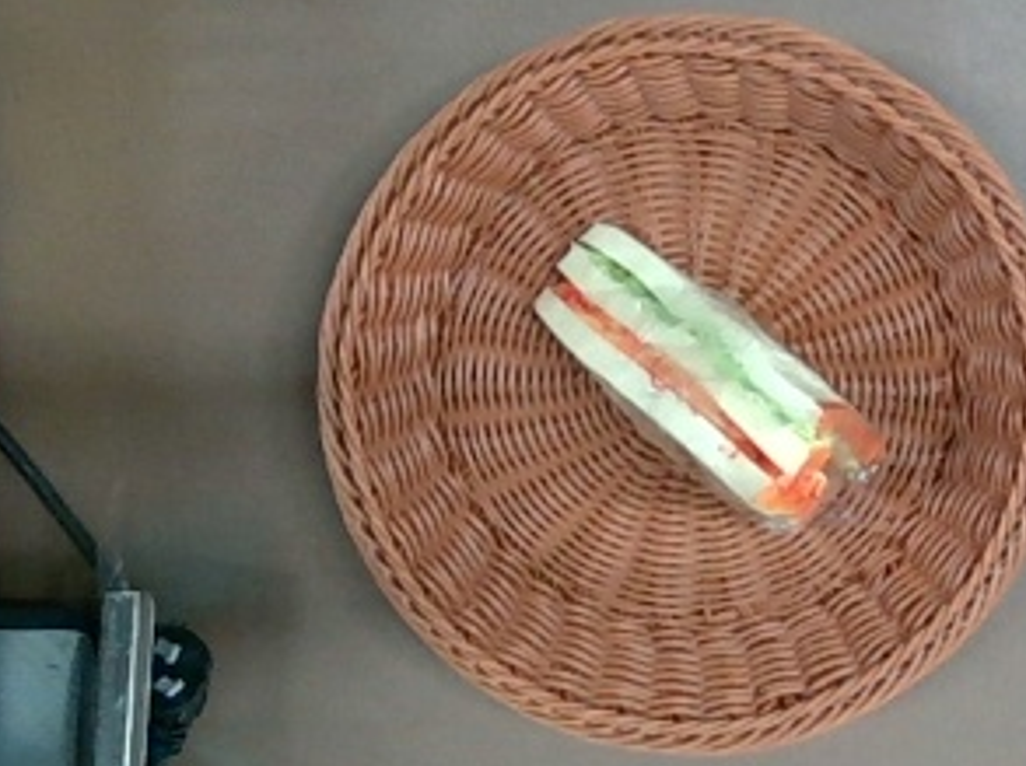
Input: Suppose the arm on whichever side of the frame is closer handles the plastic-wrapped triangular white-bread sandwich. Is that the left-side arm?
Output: No.
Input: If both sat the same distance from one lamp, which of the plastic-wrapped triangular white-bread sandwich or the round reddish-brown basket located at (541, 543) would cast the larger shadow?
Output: The round reddish-brown basket.
